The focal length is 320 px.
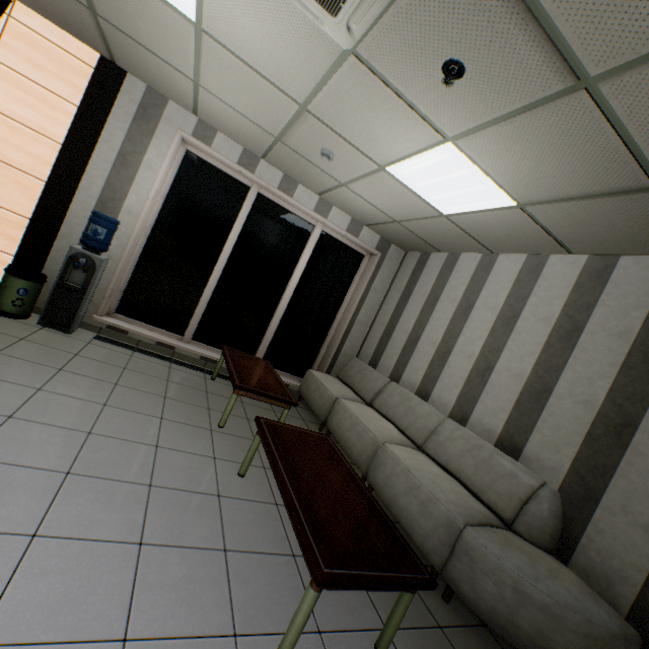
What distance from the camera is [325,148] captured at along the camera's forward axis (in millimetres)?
3645

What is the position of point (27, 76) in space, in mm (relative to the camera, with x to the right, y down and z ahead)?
(-3437, -2873, 3760)

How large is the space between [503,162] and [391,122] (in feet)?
3.12

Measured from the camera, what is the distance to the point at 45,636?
1.28 meters

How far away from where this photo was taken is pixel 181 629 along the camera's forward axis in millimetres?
1521

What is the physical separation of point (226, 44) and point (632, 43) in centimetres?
273

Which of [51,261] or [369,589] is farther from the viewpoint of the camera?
[51,261]

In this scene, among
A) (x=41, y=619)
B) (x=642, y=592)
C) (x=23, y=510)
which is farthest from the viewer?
(x=642, y=592)

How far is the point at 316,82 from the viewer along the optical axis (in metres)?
2.64

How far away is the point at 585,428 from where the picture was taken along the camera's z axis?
2.80 metres

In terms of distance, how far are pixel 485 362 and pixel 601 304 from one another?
4.07 ft

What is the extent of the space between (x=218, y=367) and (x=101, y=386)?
1.70 metres

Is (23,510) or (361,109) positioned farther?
(361,109)

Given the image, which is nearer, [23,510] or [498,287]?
[23,510]

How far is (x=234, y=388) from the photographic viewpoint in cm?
354

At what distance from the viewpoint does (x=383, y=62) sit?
2148 mm

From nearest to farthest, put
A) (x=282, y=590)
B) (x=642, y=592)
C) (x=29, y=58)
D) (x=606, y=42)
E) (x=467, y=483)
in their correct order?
1. (x=606, y=42)
2. (x=282, y=590)
3. (x=642, y=592)
4. (x=467, y=483)
5. (x=29, y=58)

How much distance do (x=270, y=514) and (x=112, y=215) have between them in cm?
421

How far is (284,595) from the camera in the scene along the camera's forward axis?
76.0 inches

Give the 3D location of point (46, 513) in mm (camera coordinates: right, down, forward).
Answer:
(-1509, 1025, 1759)

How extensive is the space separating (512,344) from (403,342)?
1797mm

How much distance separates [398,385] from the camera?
486 centimetres

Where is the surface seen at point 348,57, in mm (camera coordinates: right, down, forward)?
(166, -1862, 2262)
